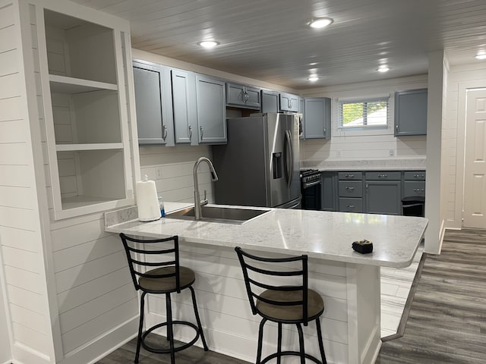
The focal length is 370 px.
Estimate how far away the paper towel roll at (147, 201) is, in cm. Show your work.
Opposite edges: (145, 175), (151, 221)
Real span ≈ 32.6 cm
Span in the image = √((151 - 145)² + (221 - 175)²) = 46 px
Depth = focal length · real span / span in the image = 370 · 32.6 / 46 = 262.2 cm
